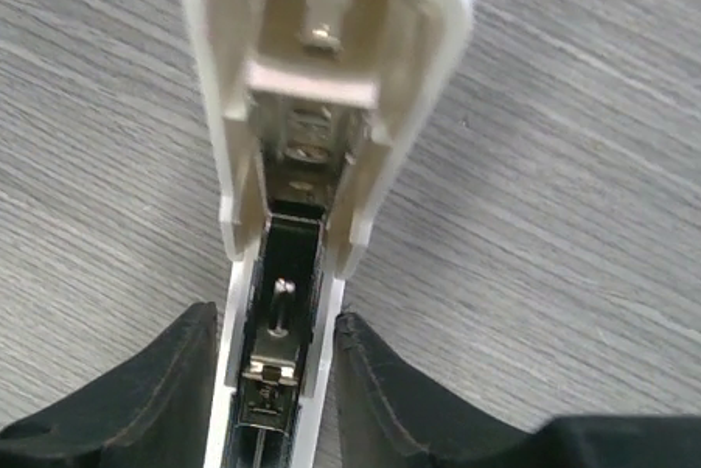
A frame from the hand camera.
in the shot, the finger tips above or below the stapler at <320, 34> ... below
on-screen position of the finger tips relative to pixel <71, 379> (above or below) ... above
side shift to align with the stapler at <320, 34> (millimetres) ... right: 7
